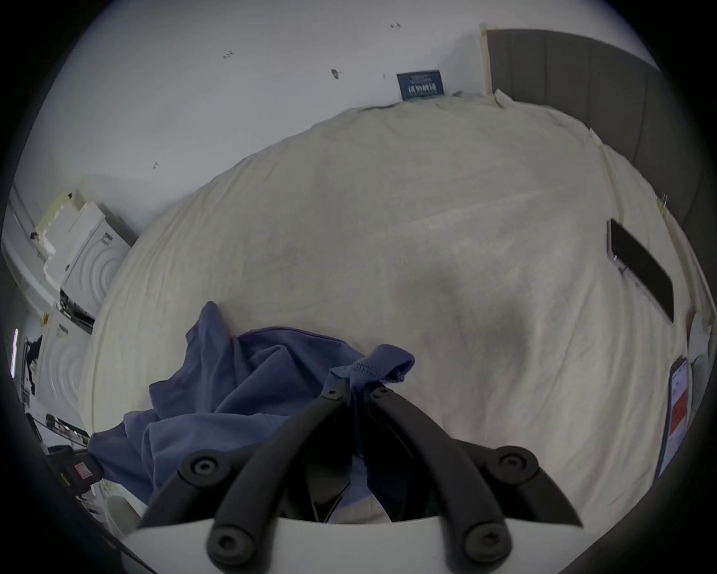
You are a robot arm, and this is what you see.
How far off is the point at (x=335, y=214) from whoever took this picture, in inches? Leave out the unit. 9.5
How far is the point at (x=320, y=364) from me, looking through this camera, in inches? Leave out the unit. 6.0
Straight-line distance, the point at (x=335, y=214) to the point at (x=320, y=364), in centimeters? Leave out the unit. 16.9
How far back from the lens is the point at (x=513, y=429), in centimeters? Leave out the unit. 9.4
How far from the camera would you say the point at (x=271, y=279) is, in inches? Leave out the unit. 8.5
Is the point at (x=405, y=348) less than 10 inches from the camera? yes
